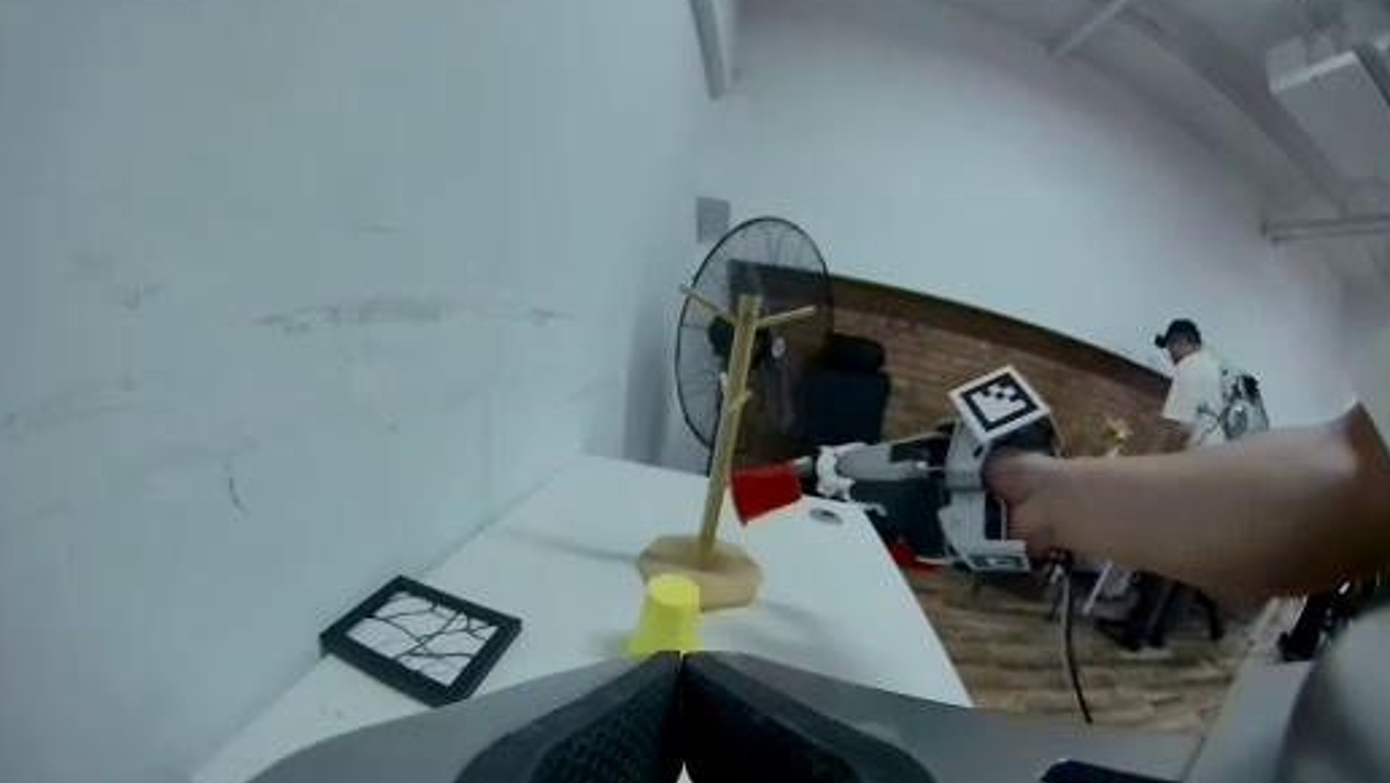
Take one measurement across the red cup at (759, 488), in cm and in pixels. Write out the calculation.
Real size ≈ 8.4 cm
Endpoints: (731, 500), (796, 474)
Size in pixels = √((796 - 731)² + (500 - 474)²) = 70 px
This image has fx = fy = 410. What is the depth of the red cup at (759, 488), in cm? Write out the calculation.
Depth = focal length · real size / size in pixels = 410 · 8.4 / 70 = 49.2 cm
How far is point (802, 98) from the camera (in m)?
1.57
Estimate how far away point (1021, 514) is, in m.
0.26
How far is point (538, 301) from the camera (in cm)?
58.0
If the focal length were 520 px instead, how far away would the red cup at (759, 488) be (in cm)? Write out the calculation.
Depth = focal length · real size / size in pixels = 520 · 8.4 / 70 = 62.4 cm
